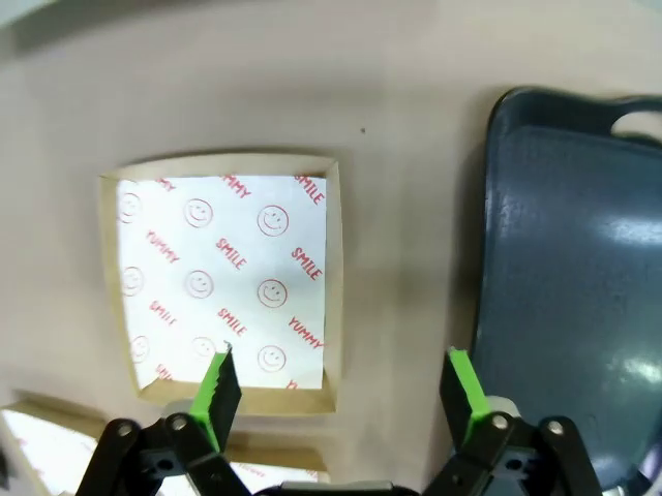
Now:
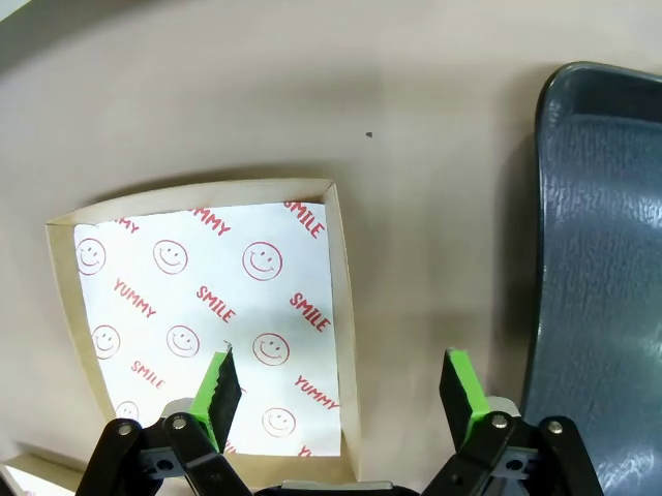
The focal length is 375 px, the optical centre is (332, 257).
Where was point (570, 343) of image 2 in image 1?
[513, 307]
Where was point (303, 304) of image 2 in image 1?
[302, 256]
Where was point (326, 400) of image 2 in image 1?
[313, 339]
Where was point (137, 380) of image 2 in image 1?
[153, 318]
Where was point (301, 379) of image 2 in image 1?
[294, 320]
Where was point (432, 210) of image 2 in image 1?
[406, 190]
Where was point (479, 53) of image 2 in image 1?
[452, 75]
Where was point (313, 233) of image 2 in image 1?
[315, 200]
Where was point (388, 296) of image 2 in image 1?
[368, 254]
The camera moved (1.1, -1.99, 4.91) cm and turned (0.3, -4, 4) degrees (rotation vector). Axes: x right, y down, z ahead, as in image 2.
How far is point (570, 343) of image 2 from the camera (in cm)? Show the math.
In image 1: (513, 307)
Lens distortion: too large to triangulate
Estimated depth ≈ 16.2 cm
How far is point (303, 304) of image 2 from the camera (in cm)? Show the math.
In image 1: (302, 256)
Lens distortion: small
Without the rotation = (302, 256) rotated by (-0.3, 4, -4) degrees = (328, 259)
Disparity in y = 259 − 304 = -45 px
Pixels from centre = 259 − 257 = 2 px
Depth = (focal length × move down − pixels from centre × move ahead) ÷ disparity = (375 × (-1.99) − 2 × 4.91) ÷ (-45) = (-746.25 − 9.82) ÷ (-45) = -756.07 ÷ (-45) = 16.8 cm
